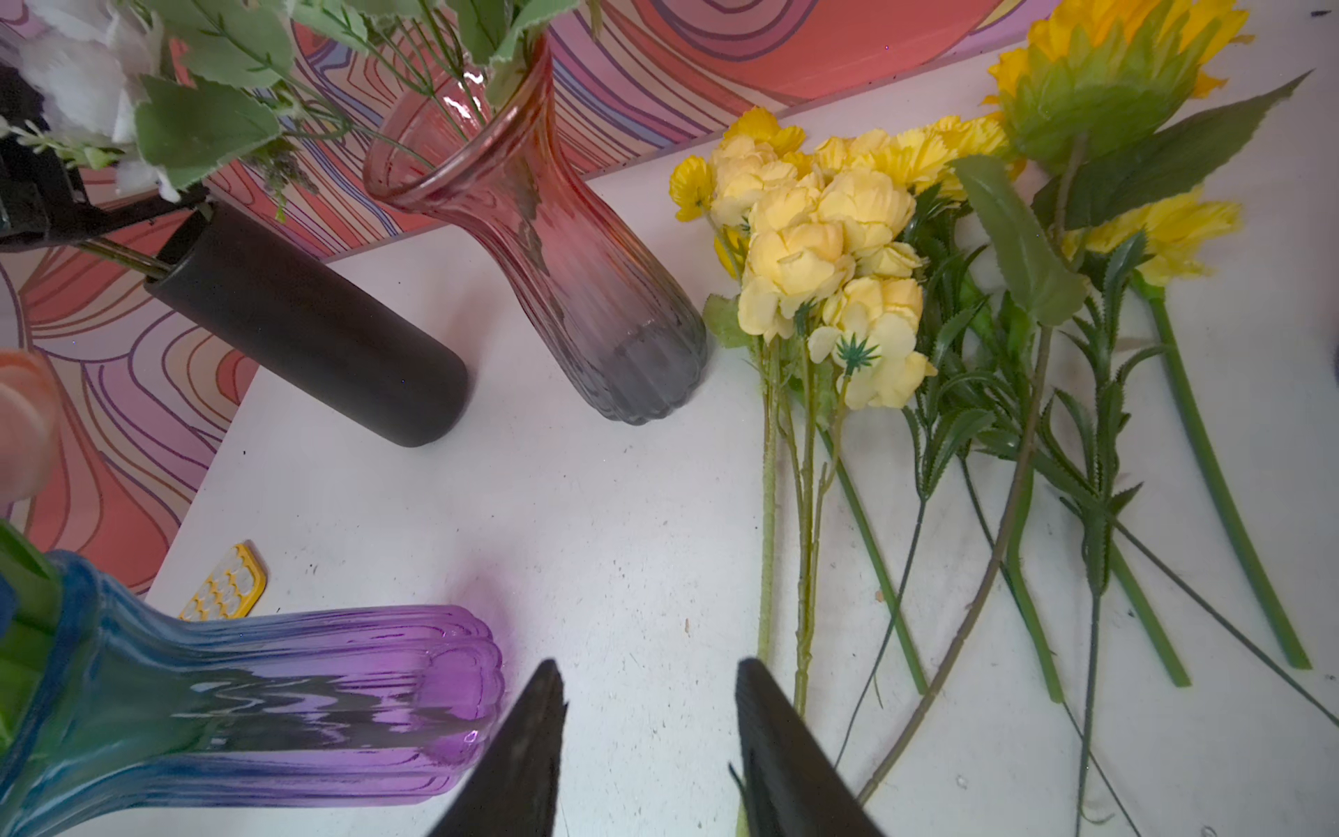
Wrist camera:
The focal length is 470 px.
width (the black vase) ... 0.085 m
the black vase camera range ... 0.320 m
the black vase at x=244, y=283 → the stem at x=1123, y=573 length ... 0.525 m
